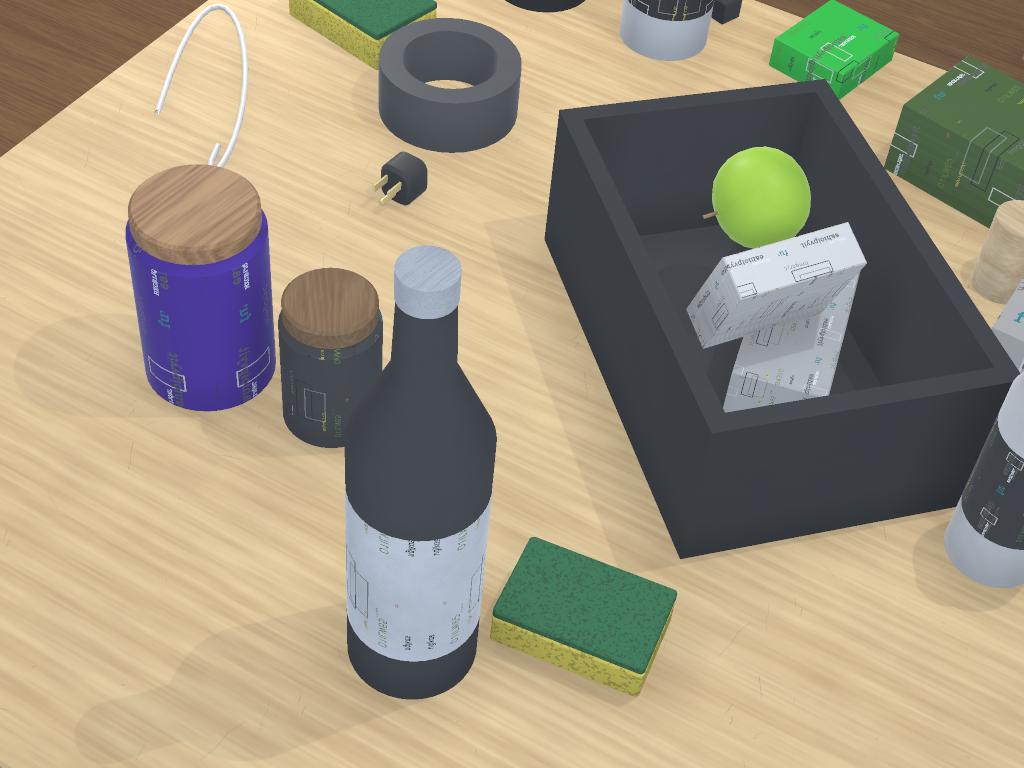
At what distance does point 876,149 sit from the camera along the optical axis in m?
1.263

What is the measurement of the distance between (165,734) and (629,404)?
360 millimetres

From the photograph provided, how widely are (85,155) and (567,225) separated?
381 mm

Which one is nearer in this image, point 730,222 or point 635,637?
point 635,637

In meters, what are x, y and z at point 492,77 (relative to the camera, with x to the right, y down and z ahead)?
(-0.015, -0.238, 1.213)

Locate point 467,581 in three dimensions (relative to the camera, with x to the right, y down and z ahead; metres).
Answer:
(-0.024, 0.104, 0.826)

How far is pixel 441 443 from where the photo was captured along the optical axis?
29.28 inches

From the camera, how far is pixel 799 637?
937 millimetres

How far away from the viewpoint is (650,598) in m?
0.911

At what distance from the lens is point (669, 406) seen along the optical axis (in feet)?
3.101

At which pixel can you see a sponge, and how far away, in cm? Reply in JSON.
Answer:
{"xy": [583, 615], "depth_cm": 89.9}

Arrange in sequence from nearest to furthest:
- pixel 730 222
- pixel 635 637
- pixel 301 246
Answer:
pixel 635 637
pixel 730 222
pixel 301 246

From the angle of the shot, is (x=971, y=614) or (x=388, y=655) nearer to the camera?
(x=388, y=655)

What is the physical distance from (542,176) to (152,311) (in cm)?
36.9

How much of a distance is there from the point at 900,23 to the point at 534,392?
2.006 m

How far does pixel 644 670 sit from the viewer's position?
88.0 cm

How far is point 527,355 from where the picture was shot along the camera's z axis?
3.542 ft

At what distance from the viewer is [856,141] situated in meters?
1.073
